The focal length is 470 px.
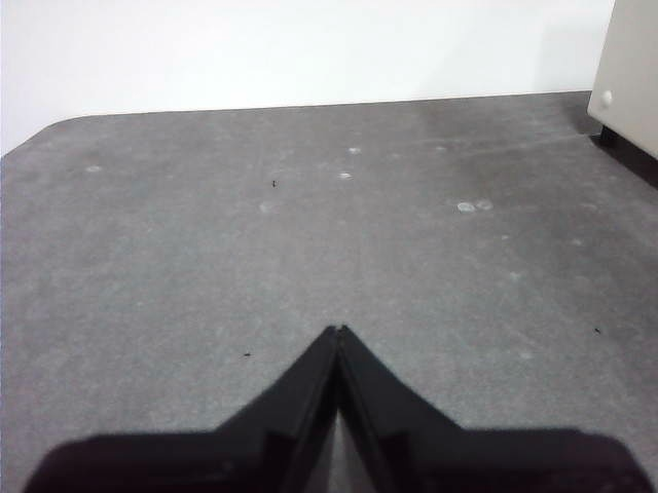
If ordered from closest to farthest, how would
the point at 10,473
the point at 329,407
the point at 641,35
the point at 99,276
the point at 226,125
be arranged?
the point at 329,407, the point at 10,473, the point at 99,276, the point at 641,35, the point at 226,125

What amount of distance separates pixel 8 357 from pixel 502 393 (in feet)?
0.98

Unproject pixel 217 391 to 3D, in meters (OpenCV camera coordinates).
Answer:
(-0.067, 0.082, 0.265)

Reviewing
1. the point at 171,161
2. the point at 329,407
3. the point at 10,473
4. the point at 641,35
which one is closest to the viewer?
the point at 329,407

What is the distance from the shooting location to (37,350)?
296 mm

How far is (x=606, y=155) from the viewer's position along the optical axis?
0.52 m

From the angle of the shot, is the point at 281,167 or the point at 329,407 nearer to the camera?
the point at 329,407

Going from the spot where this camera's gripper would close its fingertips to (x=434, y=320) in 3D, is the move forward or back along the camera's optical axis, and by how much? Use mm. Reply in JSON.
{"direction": "forward", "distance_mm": 185}

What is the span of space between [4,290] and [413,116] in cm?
51.9

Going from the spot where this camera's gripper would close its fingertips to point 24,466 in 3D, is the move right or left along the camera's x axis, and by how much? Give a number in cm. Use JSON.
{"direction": "left", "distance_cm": 15.5}

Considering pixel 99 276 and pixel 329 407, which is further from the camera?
pixel 99 276

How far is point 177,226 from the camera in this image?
42.2 cm

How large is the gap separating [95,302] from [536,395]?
29.5 centimetres

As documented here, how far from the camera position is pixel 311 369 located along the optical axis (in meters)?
0.10

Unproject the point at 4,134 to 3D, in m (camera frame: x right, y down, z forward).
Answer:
(-0.510, -0.175, 0.719)

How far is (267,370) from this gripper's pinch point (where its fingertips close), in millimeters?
166

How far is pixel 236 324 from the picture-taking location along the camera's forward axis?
1.021 feet

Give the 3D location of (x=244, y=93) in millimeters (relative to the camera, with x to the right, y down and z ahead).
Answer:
(-140, -234, 711)

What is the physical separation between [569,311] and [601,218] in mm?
142

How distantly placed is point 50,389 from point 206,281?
119mm

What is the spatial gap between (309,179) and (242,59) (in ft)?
0.96

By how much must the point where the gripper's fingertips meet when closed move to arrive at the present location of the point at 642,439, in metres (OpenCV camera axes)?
(0.150, 0.066, 0.108)

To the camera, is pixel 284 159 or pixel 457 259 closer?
pixel 457 259

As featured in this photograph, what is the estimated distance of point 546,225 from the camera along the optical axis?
403 millimetres

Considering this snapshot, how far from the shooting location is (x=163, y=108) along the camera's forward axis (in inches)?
28.13

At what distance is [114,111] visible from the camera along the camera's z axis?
710 millimetres

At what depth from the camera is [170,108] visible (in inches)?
28.15
